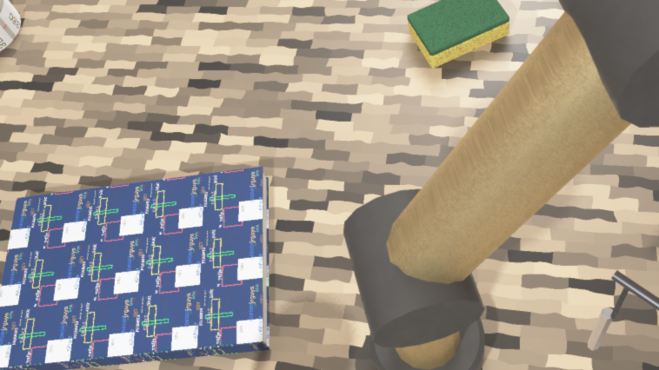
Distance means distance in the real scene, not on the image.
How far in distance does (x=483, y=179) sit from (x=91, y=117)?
0.555 meters

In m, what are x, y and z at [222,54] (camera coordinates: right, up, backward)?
(-0.115, 0.141, -0.808)

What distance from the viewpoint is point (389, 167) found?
707mm

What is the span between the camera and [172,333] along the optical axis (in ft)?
2.109

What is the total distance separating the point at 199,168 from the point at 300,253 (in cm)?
14.4

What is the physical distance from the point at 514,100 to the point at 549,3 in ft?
1.570

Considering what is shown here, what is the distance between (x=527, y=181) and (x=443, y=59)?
419 mm

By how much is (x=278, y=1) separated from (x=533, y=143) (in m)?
0.555

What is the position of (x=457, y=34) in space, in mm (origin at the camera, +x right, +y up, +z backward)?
(126, 148, -732)

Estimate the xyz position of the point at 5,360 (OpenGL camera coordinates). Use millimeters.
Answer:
(-284, -154, -659)

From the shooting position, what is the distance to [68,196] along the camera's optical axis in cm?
72.9

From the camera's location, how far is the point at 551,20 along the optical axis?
29.62 inches

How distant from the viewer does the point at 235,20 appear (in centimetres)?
82.8

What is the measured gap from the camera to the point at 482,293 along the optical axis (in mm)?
633

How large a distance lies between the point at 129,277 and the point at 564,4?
489mm

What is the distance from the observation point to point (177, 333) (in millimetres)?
642

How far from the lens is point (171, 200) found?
70.6cm

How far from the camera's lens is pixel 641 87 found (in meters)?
0.268
